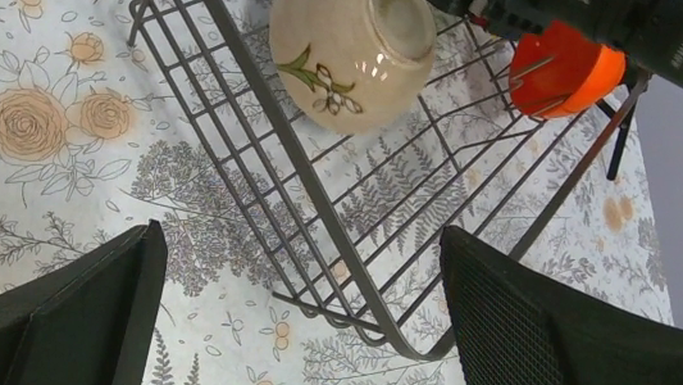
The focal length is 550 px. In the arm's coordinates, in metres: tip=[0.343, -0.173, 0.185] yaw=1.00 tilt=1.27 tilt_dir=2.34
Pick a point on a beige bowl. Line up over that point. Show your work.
Beige bowl: pixel (350, 21)
Spot straight below the gripper: (99, 283)
Gap right in the image ≈ 0.096 m
Gap up in the image ≈ 0.146 m
Image right, in the arm's axes = (cos(yaw), sin(yaw)) = (cos(1.00), sin(1.00)) = (0.540, 0.841)
Image up, in the arm's axes = (-sin(yaw), cos(yaw)) = (-0.841, 0.540)
Move = gap right · image right + gap up · image up = 0.096 · (0.540, 0.841) + 0.146 · (-0.841, 0.540) = (-0.071, 0.160) m
Target = tip + move = (0.343, -0.173) + (-0.071, 0.160) = (0.272, -0.013) m
Distance to move = √((-0.071)² + 0.160²) = 0.175 m
Lined up before the move (within 0.02 m)? 0.175 ≥ 0.02, so no
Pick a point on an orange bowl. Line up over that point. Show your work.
Orange bowl: pixel (565, 67)
Spot straight below the gripper: (99, 283)
Gap right in the image ≈ 0.325 m
Gap up in the image ≈ 0.186 m
Image right, in the arm's axes = (cos(yaw), sin(yaw)) = (cos(1.00), sin(1.00)) = (0.540, 0.841)
Image up, in the arm's axes = (-sin(yaw), cos(yaw)) = (-0.841, 0.540)
Move = gap right · image right + gap up · image up = 0.325 · (0.540, 0.841) + 0.186 · (-0.841, 0.540) = (0.019, 0.374) m
Target = tip + move = (0.343, -0.173) + (0.019, 0.374) = (0.362, 0.201) m
Distance to move = √(0.019² + 0.374²) = 0.374 m
Lined up before the move (within 0.02 m)? 0.374 ≥ 0.02, so no
